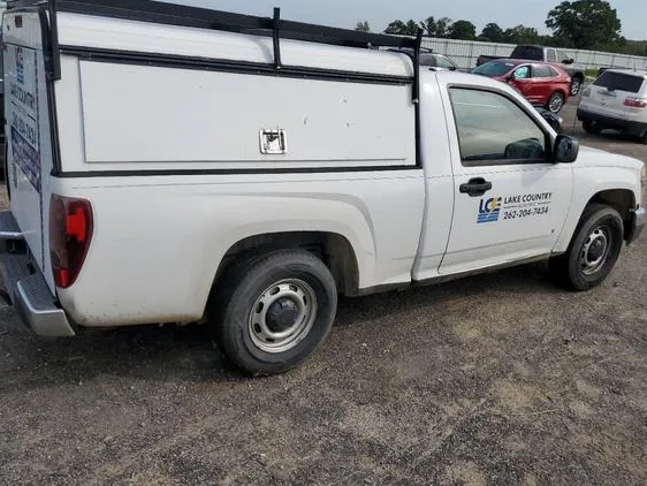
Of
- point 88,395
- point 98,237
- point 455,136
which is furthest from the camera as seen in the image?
point 455,136

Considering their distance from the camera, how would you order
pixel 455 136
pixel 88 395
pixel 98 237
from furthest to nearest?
1. pixel 455 136
2. pixel 88 395
3. pixel 98 237

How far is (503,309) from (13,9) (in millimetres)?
3945

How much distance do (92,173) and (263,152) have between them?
86cm

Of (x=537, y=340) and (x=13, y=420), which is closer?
(x=13, y=420)

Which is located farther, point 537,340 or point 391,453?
point 537,340

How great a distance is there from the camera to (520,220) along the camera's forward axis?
457 cm

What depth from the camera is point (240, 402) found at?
3452mm

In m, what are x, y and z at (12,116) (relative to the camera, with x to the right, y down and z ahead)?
(-1.94, -0.78, 3.90)

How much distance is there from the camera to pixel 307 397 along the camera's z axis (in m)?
3.54

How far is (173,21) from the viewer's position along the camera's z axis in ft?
10.8

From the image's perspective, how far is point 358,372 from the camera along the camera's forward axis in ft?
12.6

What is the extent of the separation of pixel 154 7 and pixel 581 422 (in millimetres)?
3136

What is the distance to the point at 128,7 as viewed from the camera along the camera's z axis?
3055 millimetres

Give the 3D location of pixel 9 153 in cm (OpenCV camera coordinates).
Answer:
(-206, -59, 412)

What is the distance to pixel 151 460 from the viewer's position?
294cm

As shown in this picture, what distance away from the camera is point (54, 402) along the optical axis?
131 inches

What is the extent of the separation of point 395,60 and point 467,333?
197cm

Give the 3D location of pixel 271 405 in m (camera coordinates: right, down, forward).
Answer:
(-0.28, 0.89, 3.44)

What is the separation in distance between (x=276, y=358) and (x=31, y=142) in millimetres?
1780

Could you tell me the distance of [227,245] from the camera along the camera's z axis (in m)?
3.22

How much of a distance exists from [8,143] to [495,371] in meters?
3.48

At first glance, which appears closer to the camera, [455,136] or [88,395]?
[88,395]
